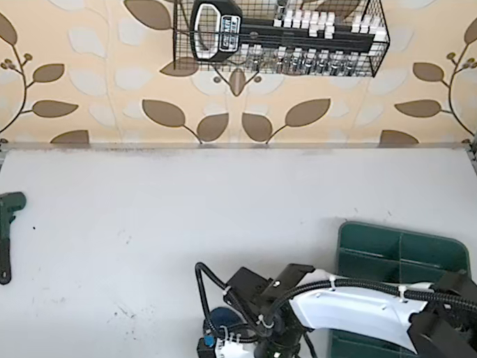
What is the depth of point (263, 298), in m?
0.69
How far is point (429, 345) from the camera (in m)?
0.48
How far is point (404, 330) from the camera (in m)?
0.51
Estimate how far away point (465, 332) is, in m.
0.55
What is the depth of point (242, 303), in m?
0.75
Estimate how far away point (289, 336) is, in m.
0.67
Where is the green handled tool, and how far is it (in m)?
(3, 239), 1.053 m
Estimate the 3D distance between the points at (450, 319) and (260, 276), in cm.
28.4
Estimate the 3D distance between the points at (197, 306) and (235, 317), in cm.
6.8
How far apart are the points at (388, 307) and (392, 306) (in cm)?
0.9
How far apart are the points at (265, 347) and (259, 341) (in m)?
0.01
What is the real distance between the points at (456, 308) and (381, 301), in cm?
7.5
